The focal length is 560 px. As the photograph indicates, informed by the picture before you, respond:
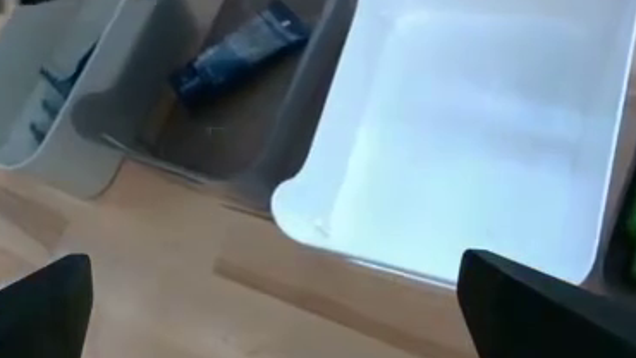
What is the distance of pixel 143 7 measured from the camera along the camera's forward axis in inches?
14.79

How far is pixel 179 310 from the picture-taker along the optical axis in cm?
35.5

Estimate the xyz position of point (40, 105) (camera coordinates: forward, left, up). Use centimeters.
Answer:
(44.1, 23.2, 6.1)

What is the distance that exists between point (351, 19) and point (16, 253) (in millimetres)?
301

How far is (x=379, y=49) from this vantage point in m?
0.370

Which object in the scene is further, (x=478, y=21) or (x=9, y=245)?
(x=9, y=245)

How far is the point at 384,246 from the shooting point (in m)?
0.336

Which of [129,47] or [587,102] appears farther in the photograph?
[129,47]

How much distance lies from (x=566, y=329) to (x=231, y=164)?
0.318 m

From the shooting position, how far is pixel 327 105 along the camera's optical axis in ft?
1.024

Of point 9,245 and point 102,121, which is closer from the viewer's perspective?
point 102,121

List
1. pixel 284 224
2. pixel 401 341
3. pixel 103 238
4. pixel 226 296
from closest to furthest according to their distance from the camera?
pixel 284 224 < pixel 401 341 < pixel 226 296 < pixel 103 238

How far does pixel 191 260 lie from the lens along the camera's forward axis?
1.202 ft

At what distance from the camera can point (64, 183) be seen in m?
0.371

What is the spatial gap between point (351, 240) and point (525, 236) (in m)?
0.094

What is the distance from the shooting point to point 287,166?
0.305m

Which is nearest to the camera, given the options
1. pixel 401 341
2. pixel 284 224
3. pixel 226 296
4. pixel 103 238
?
pixel 284 224

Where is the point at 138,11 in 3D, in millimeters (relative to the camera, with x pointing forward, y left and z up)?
(373, 124, 115)

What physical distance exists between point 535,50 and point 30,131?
0.375 meters

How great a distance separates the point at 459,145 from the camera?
34.8cm

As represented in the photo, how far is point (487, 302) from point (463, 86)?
276 millimetres

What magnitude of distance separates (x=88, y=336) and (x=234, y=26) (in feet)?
0.822

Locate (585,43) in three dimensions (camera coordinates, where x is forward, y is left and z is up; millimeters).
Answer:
(343, -149, 76)
